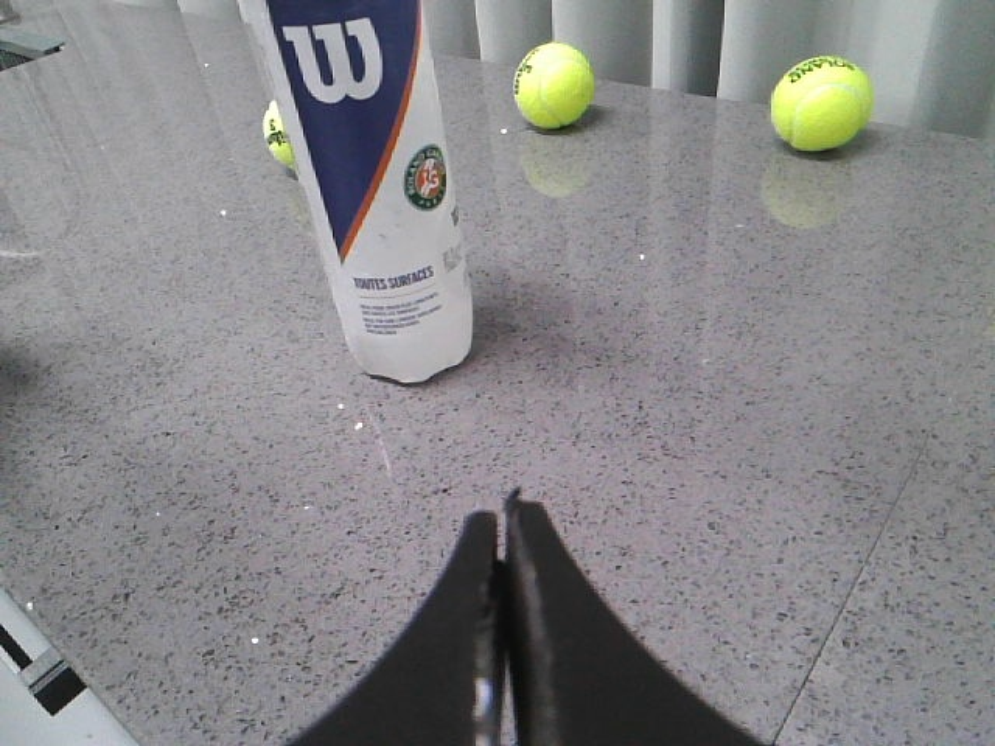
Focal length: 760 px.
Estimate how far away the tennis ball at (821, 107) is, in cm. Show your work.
True size: about 6.0 cm
Edge pixels: (821, 56), (821, 149)
Size in the image = 149 - 56 = 93 px
Distance from the camera = focal length * true size / size in the image = 760 * 6.0 / 93 = 49.0 cm
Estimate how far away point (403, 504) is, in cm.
33.3
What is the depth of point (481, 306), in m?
0.444
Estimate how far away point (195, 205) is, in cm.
59.9
